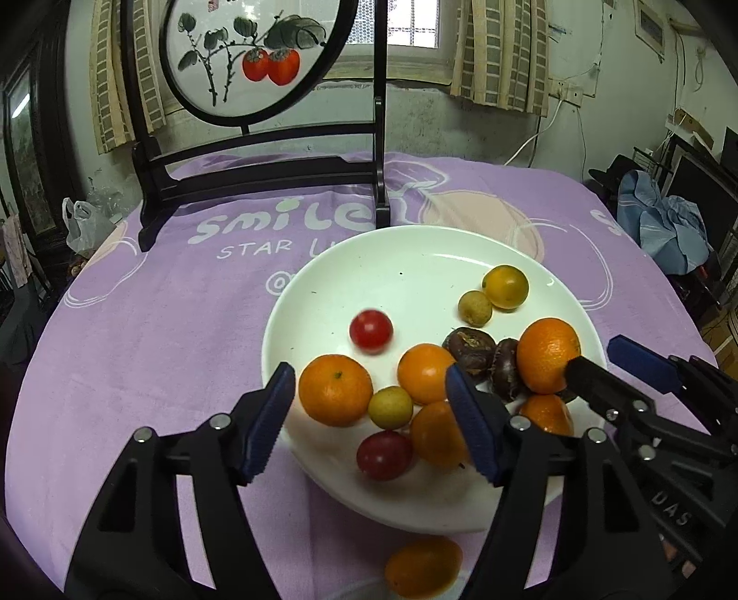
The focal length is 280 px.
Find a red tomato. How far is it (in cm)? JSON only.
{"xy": [370, 330], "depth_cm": 18.8}
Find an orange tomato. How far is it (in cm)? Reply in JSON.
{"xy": [421, 369], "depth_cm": 15.7}
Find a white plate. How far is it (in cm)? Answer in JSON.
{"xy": [413, 273], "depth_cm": 26.2}
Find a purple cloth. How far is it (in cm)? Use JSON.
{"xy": [155, 338], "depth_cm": 20.5}
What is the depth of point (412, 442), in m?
0.136
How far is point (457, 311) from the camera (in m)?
0.233
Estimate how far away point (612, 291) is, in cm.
24.0
